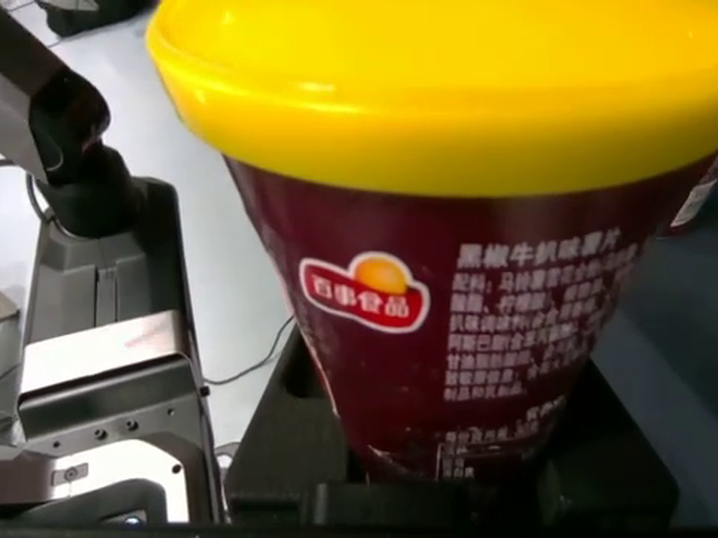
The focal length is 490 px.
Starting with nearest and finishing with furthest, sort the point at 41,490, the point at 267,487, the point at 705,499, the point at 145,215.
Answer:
the point at 267,487
the point at 705,499
the point at 41,490
the point at 145,215

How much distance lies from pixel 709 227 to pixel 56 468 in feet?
1.688

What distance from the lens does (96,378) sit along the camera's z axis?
0.432 meters

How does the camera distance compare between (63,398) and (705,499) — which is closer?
(705,499)

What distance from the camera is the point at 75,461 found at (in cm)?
40.1

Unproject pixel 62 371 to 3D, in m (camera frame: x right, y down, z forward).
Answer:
(-0.258, 0.089, 0.432)

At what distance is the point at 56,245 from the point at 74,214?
48 mm

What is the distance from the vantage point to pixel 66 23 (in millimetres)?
2511

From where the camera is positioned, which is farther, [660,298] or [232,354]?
[232,354]

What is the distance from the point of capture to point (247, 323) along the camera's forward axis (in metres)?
1.312

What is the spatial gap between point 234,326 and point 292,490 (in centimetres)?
129.0

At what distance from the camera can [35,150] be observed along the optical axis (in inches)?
16.89

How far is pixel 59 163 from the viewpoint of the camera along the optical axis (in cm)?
44.5

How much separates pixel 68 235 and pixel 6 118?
140mm

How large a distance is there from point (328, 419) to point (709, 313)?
10.88 inches

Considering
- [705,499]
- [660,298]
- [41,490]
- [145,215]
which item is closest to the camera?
[705,499]

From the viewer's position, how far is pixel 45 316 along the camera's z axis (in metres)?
0.467

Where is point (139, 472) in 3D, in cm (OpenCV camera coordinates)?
(-17.5, 16.4, 39.5)

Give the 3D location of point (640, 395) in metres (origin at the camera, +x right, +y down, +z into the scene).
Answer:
(0.143, 0.064, 0.239)

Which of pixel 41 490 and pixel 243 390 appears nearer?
pixel 41 490

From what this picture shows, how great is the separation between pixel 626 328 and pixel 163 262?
432 millimetres

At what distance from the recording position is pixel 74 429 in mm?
432

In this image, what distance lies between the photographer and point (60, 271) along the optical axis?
0.497 m
